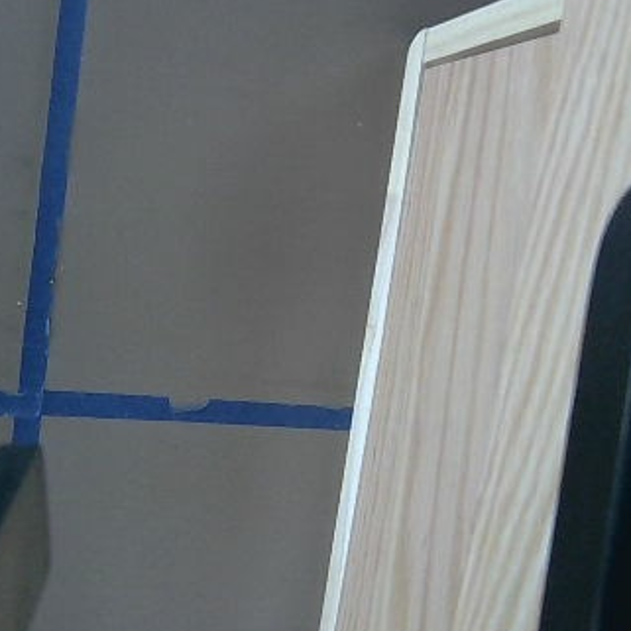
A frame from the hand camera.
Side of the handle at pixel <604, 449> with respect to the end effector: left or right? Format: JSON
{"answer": "right"}
